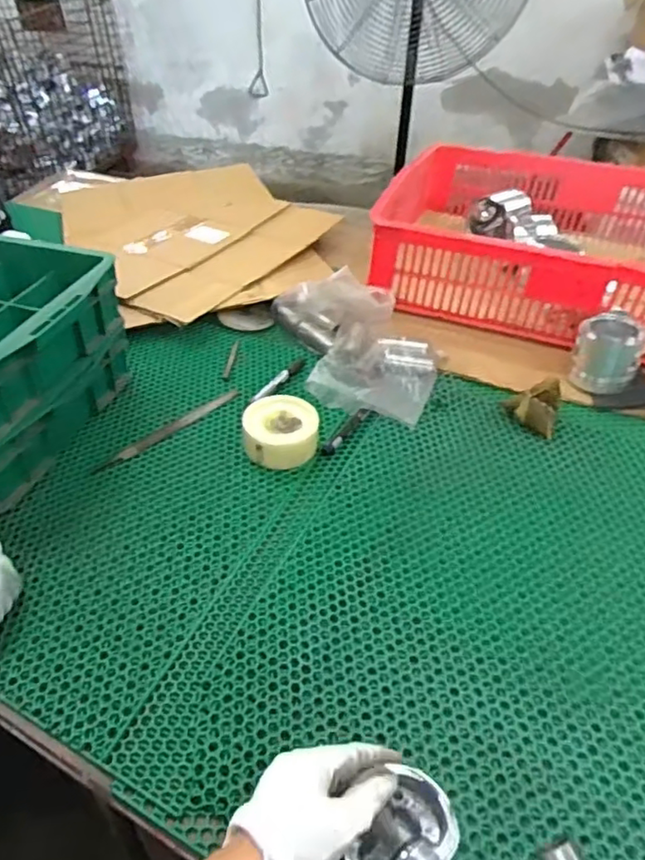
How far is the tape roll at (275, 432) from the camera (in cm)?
78.4
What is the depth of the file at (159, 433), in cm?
85.8
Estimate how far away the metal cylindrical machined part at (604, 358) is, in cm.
84.4
